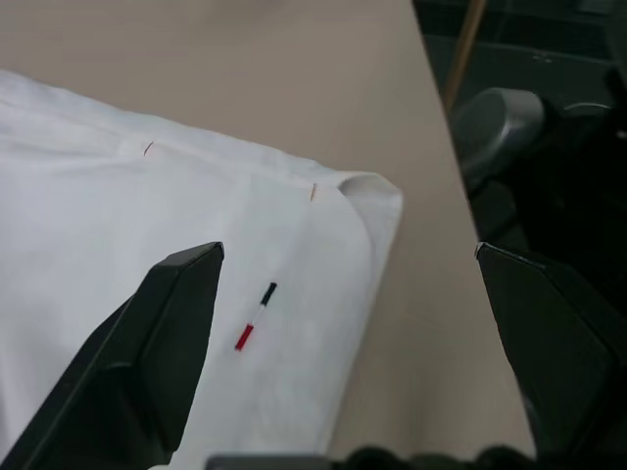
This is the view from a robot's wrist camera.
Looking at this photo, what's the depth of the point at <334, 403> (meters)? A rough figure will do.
Around 0.16 m.
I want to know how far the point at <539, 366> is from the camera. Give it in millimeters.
Around 76 mm.
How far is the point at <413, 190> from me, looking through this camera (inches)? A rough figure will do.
Around 8 in.
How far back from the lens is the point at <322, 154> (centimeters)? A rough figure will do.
Around 23 cm.
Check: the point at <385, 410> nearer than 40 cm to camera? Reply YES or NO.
YES.
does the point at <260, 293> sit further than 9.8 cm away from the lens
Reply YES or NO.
YES.
